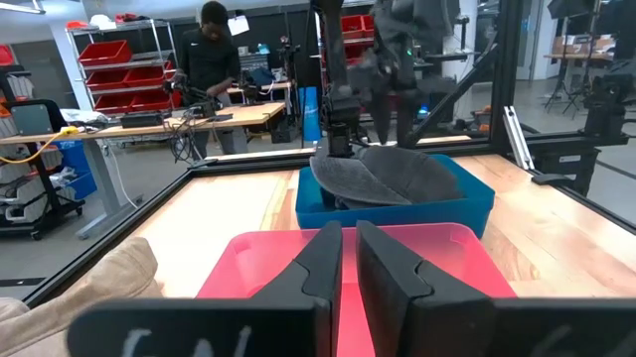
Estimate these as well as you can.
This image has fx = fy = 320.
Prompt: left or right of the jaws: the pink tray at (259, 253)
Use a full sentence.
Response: Horizontally, the pink tray at (259, 253) is offset from the gripper to the left.

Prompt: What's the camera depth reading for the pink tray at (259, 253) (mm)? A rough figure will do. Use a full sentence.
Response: In camera coordinates, the pink tray at (259, 253) has a depth of 358 millimeters.

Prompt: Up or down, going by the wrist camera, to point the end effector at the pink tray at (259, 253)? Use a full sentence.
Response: To aim directly at the pink tray at (259, 253), the end effector must shift, in its own camera frame, down.

